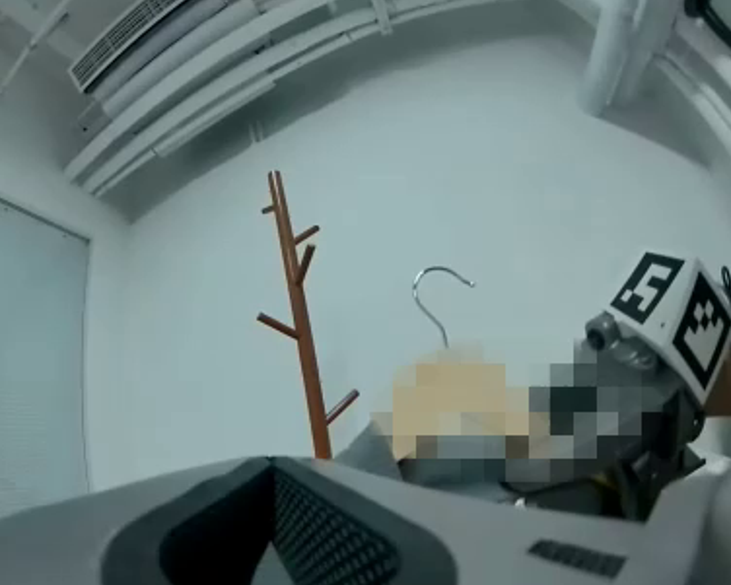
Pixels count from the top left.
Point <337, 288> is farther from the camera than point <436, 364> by 14.4 centimeters.
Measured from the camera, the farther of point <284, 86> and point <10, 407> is point <284, 86>.
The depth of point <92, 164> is 107.4 centimeters.
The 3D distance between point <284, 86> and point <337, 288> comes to 132.4 centimeters.
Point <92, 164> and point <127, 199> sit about 40.6 centimeters from each other.
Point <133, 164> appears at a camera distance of 119.8 centimeters.
